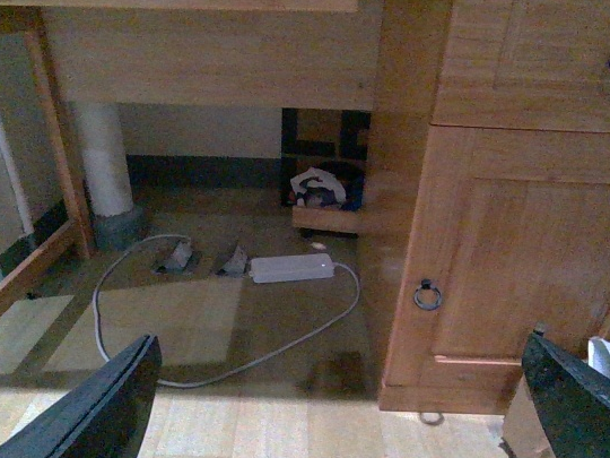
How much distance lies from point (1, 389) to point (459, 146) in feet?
2.908

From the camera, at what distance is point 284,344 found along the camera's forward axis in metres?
0.929

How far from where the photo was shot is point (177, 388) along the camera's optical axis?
82.7cm

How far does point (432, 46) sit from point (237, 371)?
652 millimetres

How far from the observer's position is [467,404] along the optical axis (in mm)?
779

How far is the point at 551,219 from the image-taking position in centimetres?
62.5

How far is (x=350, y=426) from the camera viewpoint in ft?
2.496

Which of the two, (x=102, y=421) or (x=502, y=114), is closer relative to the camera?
(x=102, y=421)

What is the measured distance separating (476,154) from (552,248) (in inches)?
7.66

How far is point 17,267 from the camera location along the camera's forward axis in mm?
984

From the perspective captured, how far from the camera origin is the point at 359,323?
0.983 m

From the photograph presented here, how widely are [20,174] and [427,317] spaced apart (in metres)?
0.934

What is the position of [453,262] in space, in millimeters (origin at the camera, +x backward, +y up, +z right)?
(-657, -50, 216)

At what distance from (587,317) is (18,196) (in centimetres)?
115.8

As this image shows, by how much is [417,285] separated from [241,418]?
15.26 inches

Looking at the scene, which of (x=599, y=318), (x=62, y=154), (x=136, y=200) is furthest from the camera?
(x=136, y=200)

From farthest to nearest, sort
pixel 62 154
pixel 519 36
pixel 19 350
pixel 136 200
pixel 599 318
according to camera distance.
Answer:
pixel 136 200, pixel 62 154, pixel 19 350, pixel 599 318, pixel 519 36

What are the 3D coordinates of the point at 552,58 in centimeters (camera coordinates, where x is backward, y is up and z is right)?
(-52.1, 19.4, 28.2)

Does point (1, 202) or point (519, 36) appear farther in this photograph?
point (1, 202)

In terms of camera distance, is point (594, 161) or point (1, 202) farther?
point (1, 202)

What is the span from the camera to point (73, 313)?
98.4 centimetres

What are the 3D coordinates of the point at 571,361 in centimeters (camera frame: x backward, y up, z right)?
(-8.9, -2.6, 5.3)

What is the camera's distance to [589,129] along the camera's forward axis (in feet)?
1.839
